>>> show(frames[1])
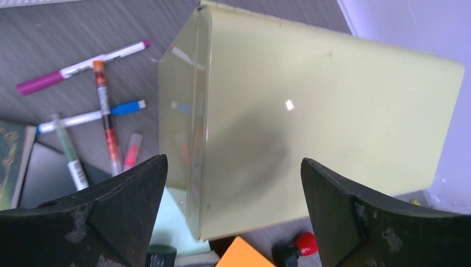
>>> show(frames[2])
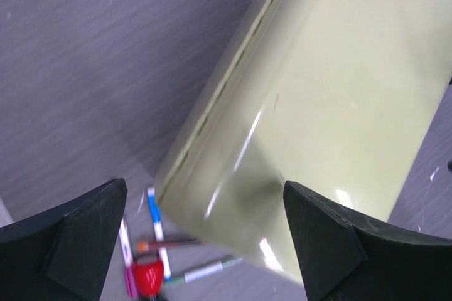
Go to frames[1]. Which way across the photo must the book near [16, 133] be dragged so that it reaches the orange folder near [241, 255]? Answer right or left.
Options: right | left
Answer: right
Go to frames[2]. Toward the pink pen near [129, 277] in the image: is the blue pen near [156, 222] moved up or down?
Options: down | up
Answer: down
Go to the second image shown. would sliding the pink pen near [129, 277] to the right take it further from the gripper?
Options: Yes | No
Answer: No
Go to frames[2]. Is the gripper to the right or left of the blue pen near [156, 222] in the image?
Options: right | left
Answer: right
